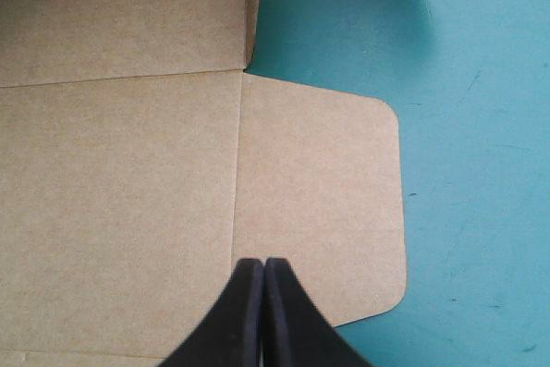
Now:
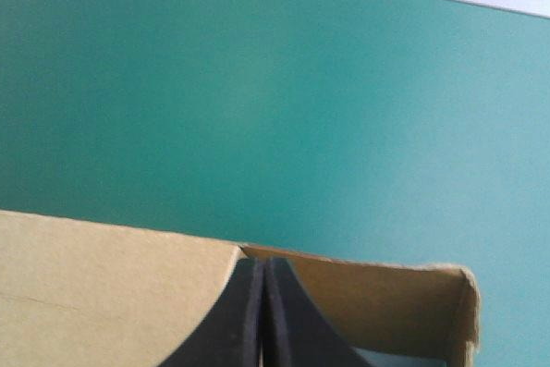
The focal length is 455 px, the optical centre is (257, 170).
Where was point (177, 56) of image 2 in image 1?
out of view
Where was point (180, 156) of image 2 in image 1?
out of view
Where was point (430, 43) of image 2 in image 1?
out of view
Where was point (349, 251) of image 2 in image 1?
out of view
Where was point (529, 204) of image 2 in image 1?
out of view
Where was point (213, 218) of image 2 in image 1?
out of view
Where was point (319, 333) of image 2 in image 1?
on the gripper
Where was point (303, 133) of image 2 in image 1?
out of view
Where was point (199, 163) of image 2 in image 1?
out of view
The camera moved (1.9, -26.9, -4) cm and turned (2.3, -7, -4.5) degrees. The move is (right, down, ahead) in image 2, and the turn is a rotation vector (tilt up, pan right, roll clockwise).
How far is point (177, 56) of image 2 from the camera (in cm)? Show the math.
Match in image 1: out of view, so can't triangulate
Depth ≈ 50.6 cm
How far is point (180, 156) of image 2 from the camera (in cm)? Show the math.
Match in image 1: out of view, so can't triangulate
Depth ≈ 46.2 cm
